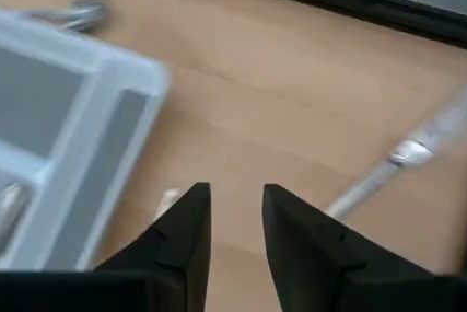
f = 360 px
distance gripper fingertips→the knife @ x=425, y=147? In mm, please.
274 millimeters
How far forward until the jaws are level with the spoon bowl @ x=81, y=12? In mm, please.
285 millimeters
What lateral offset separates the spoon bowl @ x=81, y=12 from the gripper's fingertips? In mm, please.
left by 138 millimeters
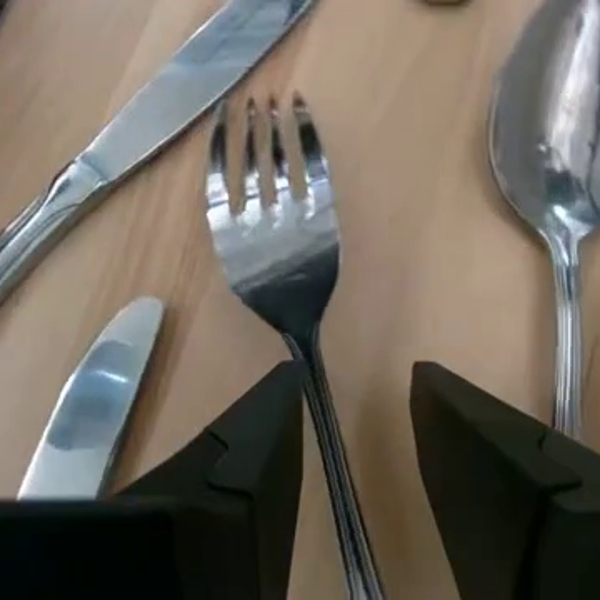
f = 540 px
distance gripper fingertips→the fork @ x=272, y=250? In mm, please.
38 millimeters
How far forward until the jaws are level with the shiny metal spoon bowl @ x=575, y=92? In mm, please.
40 millimeters
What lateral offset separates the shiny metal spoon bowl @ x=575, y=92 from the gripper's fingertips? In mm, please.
right by 52 millimeters
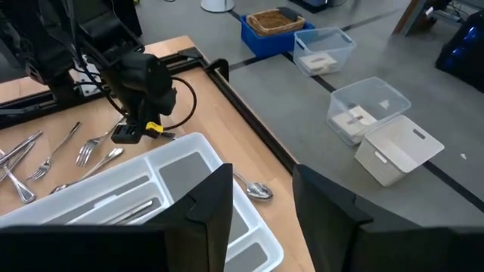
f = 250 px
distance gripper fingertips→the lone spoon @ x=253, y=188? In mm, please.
402 millimeters
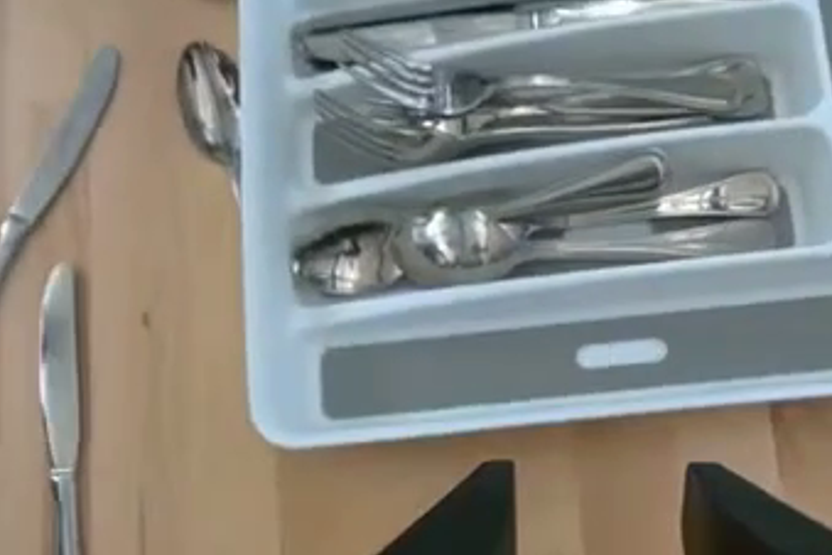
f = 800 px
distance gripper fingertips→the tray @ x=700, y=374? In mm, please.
274 millimeters
